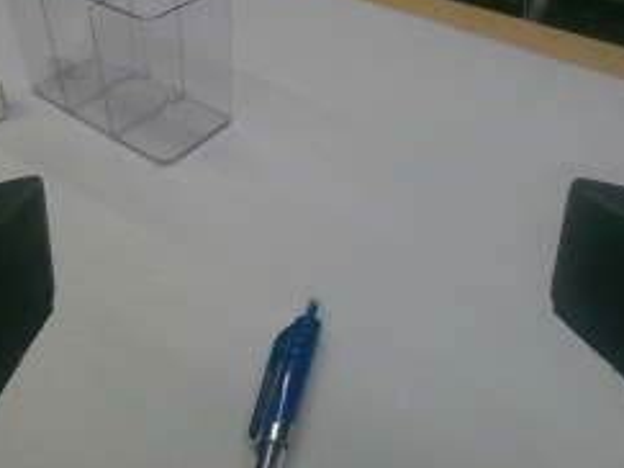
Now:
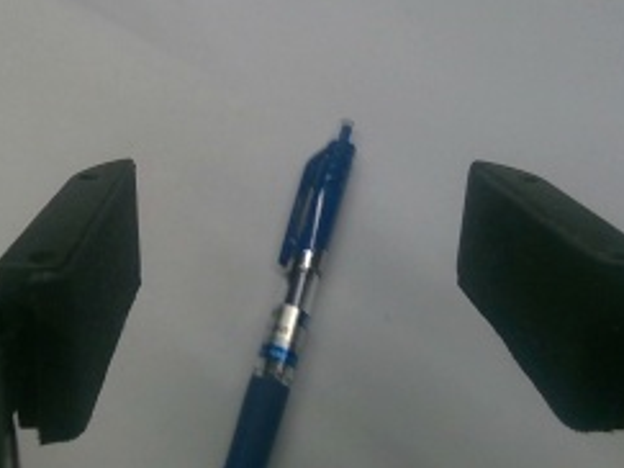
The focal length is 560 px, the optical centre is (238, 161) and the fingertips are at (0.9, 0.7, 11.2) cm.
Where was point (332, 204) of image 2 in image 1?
[299, 377]
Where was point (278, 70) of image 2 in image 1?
[252, 250]
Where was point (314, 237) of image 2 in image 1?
[281, 410]
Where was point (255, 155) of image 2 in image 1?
[228, 329]
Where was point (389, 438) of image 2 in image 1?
out of view
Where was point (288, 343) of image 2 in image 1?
out of view
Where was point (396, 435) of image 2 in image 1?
out of view
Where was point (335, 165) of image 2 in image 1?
[302, 340]
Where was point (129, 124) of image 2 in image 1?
[110, 297]
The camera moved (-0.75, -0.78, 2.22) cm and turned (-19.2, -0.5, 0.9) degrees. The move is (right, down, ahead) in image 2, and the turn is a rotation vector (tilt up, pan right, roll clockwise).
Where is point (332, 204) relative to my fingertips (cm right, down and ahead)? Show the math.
Match in image 1: (299, 377)
Lens distortion: small
Without the rotation = (299, 377) rotated by (19.2, 0.5, -0.9) degrees = (302, 179)
Parallax in x = 302 − 332 = -30 px
Pixels from centre = 302 − 238 = 64 px
Depth = (focal length × move right − pixels from centre × move ahead) ÷ parallax = (560 × (-0.75) − 64 × 2.22) ÷ (-30) = (-420 − 142.08) ÷ (-30) = -562.08 ÷ (-30) = 18.7 cm
Right of the camera = (x − centre x) × depth ÷ focal length = (332 − 238) × 18.7 ÷ 560 = 3.1 cm
Down from the camera = (y − centre y) × depth ÷ focal length = (204 − 161) × 18.7 ÷ 560 = 1.4 cm
Offset = (right, down, depth) − fingertips = (3.1, 1.4, 18.7) − (0.9, 0.7, 11.2) = (2.2, 0.7, 7.5) cm
Would closing now pinch that exact spot? no
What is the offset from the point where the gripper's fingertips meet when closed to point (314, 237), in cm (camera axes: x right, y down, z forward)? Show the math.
Match in image 1: (281, 410)
Lens distortion: small
Without the rotation = (281, 410) rotated by (19.2, 0.5, -0.9) degrees = (284, 207)
Parallax in x = 284 − 314 = -30 px
Pixels from centre = 284 − 238 = 46 px
Depth = (focal length × move right − pixels from centre × move ahead) ÷ parallax = (560 × (-0.75) − 46 × 2.22) ÷ (-30) = (-420 − 102.12) ÷ (-30) = -522.12 ÷ (-30) = 17.4 cm
Right of the camera = (x − centre x) × depth ÷ focal length = (314 − 238) × 17.4 ÷ 560 = 2.4 cm
Down from the camera = (y − centre y) × depth ÷ focal length = (237 − 161) × 17.4 ÷ 560 = 2.4 cm
Offset = (right, down, depth) − fingertips = (2.4, 2.4, 17.4) − (0.9, 0.7, 11.2) = (1.5, 1.7, 6.2) cm
Would closing now pinch that exact spot? no
